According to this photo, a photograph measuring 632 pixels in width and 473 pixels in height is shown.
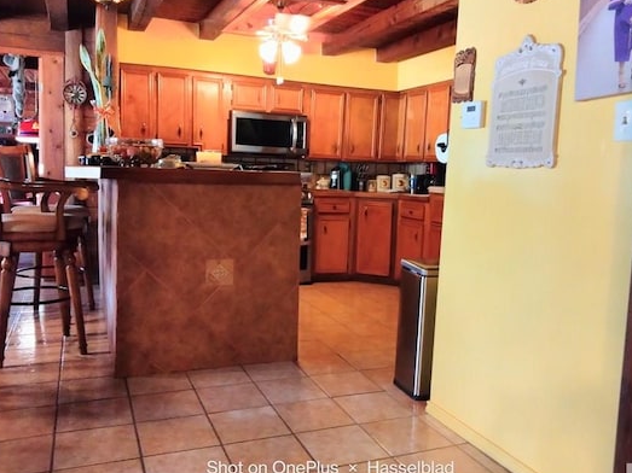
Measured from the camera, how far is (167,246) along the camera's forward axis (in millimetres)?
2651

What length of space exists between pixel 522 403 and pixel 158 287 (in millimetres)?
1718

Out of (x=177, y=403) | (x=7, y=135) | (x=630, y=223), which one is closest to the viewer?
(x=630, y=223)

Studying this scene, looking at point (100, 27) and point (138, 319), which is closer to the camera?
point (138, 319)

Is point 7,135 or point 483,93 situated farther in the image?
point 7,135

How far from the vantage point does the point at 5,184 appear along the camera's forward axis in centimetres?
256

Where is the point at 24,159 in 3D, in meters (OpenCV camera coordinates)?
(-2.05, -0.54, 3.83)

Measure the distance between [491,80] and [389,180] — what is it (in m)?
3.46

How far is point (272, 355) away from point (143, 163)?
1234 millimetres

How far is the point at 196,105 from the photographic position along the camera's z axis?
485 cm

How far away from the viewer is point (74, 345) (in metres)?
3.07

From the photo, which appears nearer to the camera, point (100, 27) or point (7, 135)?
point (100, 27)

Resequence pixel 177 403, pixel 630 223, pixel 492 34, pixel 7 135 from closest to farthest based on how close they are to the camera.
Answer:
pixel 630 223
pixel 492 34
pixel 177 403
pixel 7 135

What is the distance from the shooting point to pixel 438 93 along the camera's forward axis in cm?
499

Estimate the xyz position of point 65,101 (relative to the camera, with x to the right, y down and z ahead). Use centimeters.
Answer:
(-210, -114, 454)

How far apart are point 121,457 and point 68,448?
0.71 feet

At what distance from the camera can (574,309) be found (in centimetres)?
171

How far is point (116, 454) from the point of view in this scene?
1.99 metres

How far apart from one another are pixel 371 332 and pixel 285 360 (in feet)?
2.62

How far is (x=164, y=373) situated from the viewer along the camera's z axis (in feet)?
8.98

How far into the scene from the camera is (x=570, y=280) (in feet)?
5.62

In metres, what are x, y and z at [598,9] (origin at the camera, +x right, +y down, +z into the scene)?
(0.85, -0.68, 1.57)

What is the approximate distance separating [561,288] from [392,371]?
1322 millimetres
